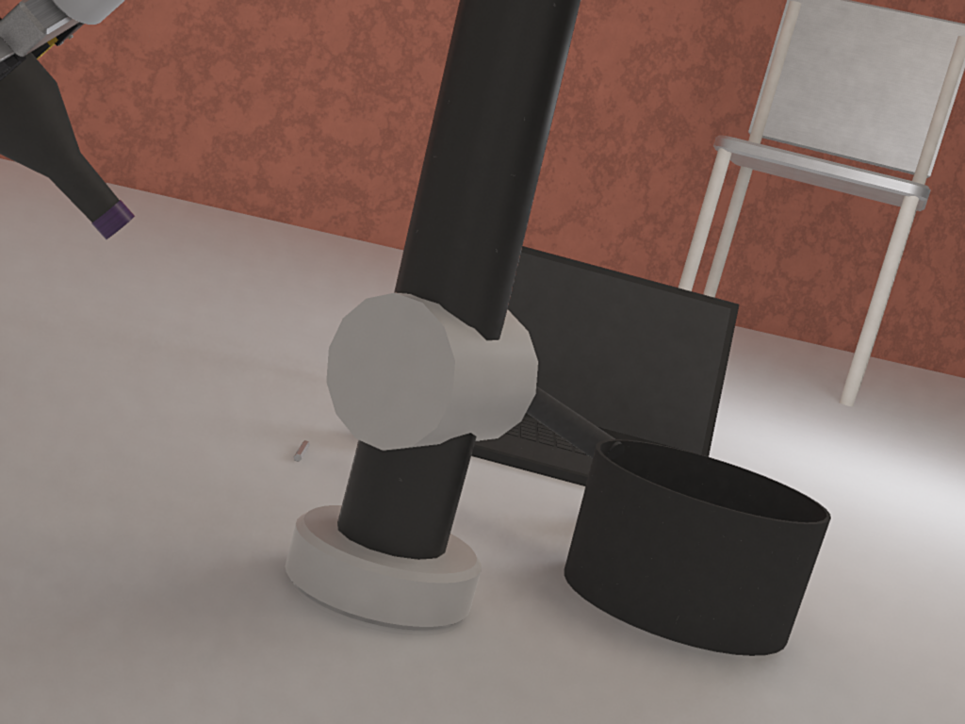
> Which one is more in the foreground, pixel 646,287 or the pot seen at 686,541?
pot seen at 686,541
> Based on this photo, what's the distance between pixel 591,431 and the pot seen at 686,541? Report lengths in m. Leave out the unit.
0.15
> Judge whether pixel 865,292 lies more than 5.5 metres away from the camera. (Y/N)
N
